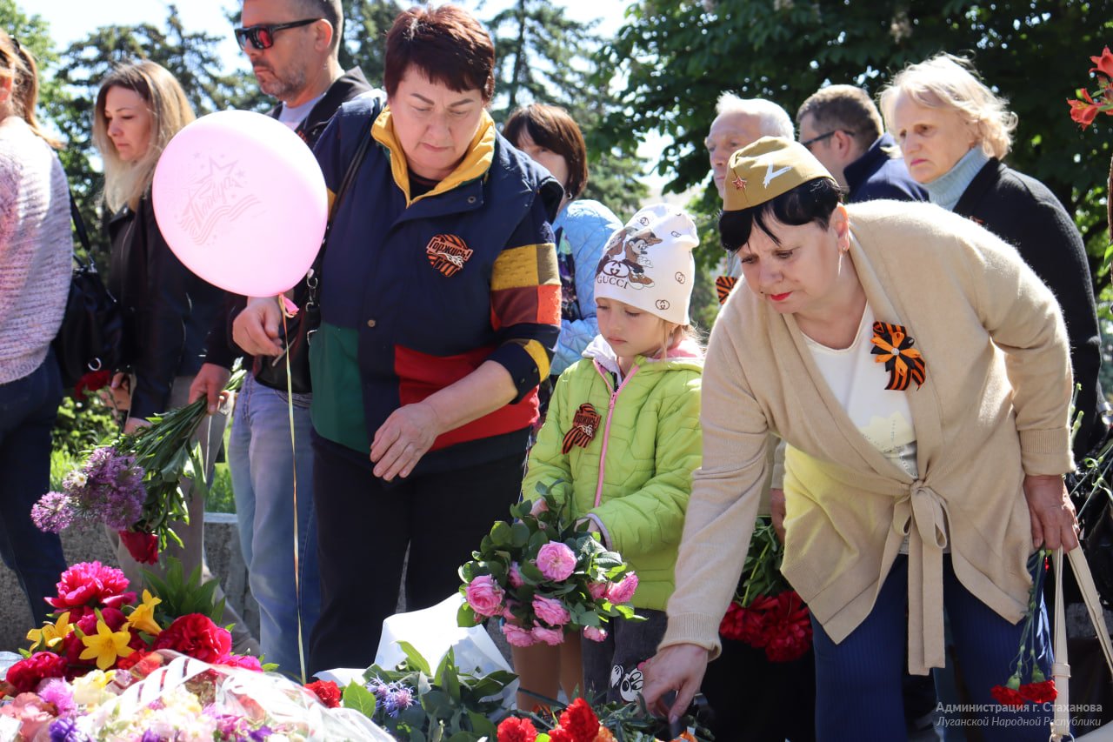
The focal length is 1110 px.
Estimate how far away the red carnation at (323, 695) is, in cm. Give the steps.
Edges: (313, 680), (340, 706)
Actual size ≈ 6.4 cm
Apparent size = √((340 − 313)² + (706 − 680)²) = 37 px
Depth = focal length × actual size ÷ apparent size = 1110 × 6.4 ÷ 37 = 192.0 cm
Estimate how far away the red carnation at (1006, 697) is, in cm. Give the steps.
Edges: (991, 697), (1024, 699)
Actual size ≈ 6.5 cm
Apparent size = √((1024 − 991)² + (699 − 697)²) = 33 px
Depth = focal length × actual size ÷ apparent size = 1110 × 6.5 ÷ 33 = 218.6 cm
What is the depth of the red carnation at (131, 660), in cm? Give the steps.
Edges: (117, 668), (149, 651)
Actual size ≈ 6.3 cm
Apparent size = √((149 − 117)² + (668 − 651)²) = 36 px
Depth = focal length × actual size ÷ apparent size = 1110 × 6.3 ÷ 36 = 194.2 cm
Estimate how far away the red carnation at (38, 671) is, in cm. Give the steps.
Edges: (8, 684), (63, 657)
Actual size ≈ 10.7 cm
Apparent size = √((63 − 8)² + (684 − 657)²) = 61 px
Depth = focal length × actual size ÷ apparent size = 1110 × 10.7 ÷ 61 = 194.7 cm
